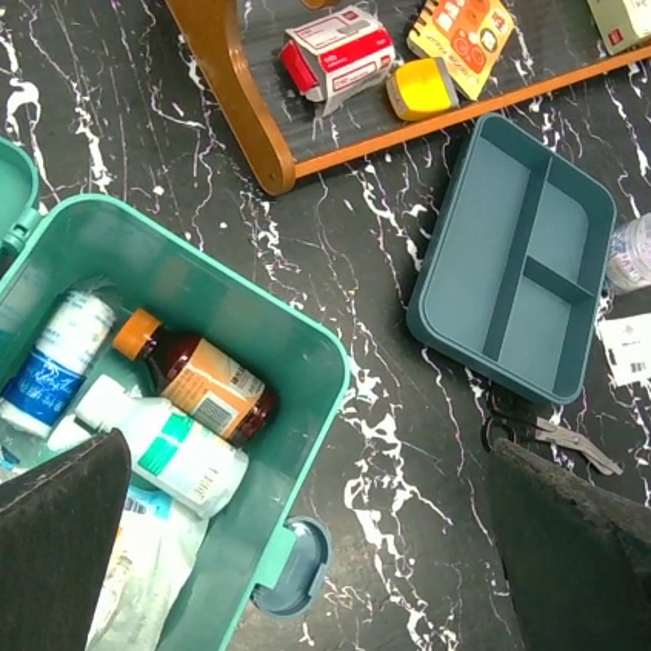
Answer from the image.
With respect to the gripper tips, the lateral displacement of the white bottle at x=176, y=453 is 2.9 inches left.
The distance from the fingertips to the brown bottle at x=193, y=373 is 8.3 inches.
